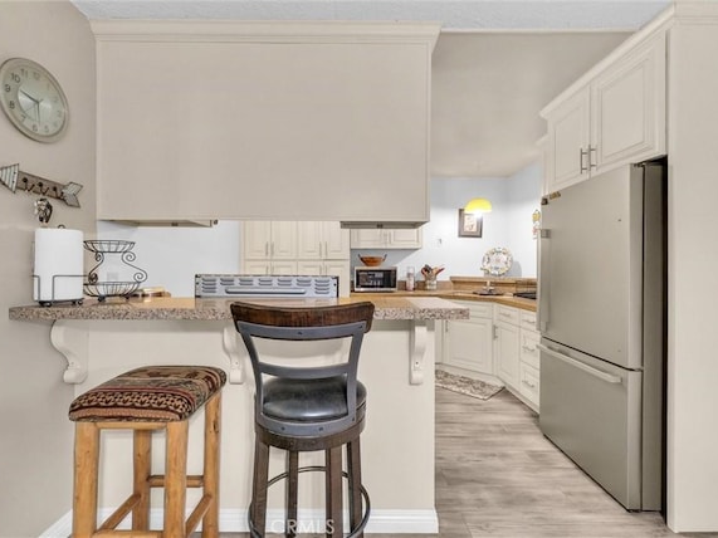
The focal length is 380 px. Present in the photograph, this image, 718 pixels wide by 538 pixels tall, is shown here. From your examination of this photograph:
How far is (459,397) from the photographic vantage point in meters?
3.43

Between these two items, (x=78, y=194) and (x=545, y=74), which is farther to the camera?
(x=545, y=74)

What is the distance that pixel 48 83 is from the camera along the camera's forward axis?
1512 millimetres

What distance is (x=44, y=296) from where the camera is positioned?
4.55 feet

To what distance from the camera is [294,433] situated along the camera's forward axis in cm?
114

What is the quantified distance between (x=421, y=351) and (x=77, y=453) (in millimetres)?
1221

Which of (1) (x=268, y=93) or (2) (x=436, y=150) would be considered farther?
(2) (x=436, y=150)

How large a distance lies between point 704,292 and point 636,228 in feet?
1.24

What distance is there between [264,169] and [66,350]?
3.79 ft

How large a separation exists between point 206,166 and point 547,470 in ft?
8.20

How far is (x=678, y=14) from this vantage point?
1.65 metres

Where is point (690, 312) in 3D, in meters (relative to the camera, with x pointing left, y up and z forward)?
(-1.45, -0.19, 1.69)

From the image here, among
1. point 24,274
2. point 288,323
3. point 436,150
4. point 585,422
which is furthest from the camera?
point 436,150

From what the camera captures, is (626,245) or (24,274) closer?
(24,274)

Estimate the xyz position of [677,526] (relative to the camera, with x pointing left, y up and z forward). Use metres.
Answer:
(-1.40, -1.14, 1.71)

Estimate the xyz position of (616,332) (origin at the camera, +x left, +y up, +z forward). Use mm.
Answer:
(-1242, -307, 1859)

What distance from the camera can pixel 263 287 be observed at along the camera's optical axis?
1.73m

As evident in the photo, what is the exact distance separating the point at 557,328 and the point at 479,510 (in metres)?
1.14

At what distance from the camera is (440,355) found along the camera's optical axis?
4267 millimetres

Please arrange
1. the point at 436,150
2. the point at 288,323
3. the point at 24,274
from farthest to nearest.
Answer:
1. the point at 436,150
2. the point at 24,274
3. the point at 288,323

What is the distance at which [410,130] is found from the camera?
6.08 ft

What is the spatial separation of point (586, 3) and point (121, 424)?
2.47m

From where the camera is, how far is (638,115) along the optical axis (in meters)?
1.85
